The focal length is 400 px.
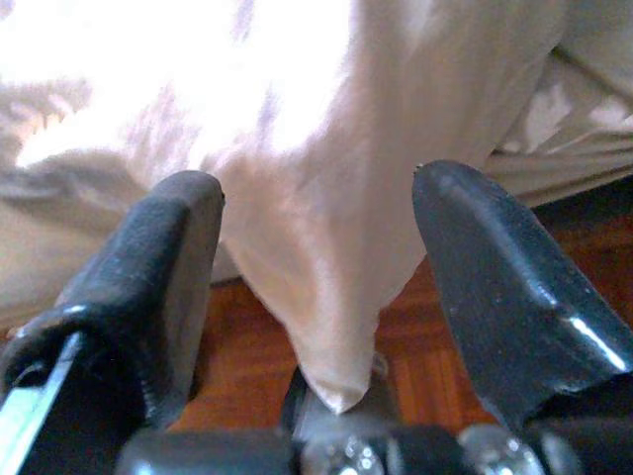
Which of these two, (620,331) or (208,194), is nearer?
(620,331)

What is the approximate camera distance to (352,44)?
10.2 centimetres

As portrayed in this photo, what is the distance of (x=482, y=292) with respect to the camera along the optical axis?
6.8 cm

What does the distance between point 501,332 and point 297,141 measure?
0.231 feet

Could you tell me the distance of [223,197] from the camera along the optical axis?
9.7 centimetres

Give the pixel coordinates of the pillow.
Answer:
[325, 247]

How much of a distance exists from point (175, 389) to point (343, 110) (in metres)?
0.078

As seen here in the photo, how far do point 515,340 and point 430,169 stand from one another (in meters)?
0.043

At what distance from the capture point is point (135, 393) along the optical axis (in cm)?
6.0

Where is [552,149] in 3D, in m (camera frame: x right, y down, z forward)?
(0.146, -0.051, 0.238)

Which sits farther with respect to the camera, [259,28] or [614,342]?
[259,28]

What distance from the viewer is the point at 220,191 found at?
9.4cm

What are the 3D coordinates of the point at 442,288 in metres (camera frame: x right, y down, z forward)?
(0.029, 0.012, 0.086)

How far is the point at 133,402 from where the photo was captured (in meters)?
0.061

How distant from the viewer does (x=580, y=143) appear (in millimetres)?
236

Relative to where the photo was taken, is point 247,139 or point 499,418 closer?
point 499,418

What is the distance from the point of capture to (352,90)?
0.105 m

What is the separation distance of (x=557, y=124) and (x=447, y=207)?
0.656 feet
